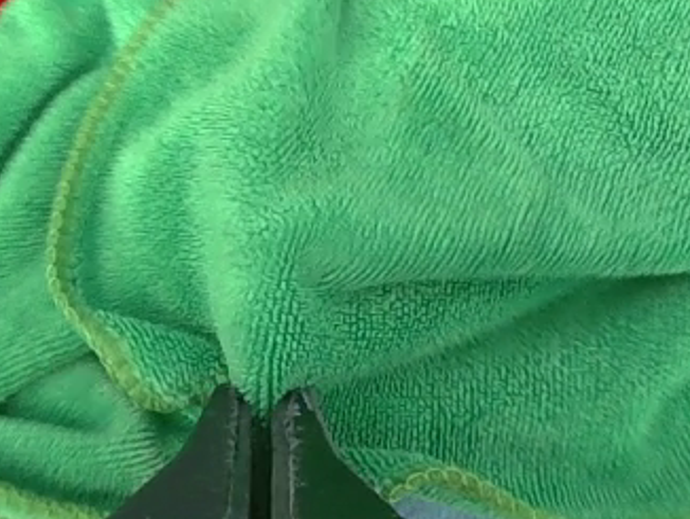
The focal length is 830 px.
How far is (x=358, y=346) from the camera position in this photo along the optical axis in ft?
0.450

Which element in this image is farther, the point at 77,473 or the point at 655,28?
the point at 655,28

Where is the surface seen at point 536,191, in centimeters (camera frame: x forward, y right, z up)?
(14.4, 3.2, 1.1)

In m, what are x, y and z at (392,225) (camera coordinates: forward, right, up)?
(0.138, 0.007, 0.005)

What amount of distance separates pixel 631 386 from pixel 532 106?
0.051 metres

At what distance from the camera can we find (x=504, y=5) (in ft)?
0.507

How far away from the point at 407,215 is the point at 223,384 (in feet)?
0.138

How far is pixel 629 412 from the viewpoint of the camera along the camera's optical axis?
14.6 cm

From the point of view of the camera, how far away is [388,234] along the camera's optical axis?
13.7 cm

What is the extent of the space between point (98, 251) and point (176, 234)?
1.5 cm

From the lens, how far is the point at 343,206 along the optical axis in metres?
0.137

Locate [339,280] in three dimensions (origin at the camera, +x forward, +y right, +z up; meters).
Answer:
(0.137, -0.001, -0.004)

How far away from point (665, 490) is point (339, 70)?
9.2cm

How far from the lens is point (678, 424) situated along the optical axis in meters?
0.149

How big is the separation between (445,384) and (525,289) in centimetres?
2.2

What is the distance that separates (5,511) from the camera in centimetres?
12.4

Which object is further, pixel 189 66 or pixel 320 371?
pixel 189 66

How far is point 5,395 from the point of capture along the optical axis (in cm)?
14.0

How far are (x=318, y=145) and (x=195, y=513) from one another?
0.243 feet

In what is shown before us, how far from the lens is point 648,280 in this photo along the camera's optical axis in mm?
154
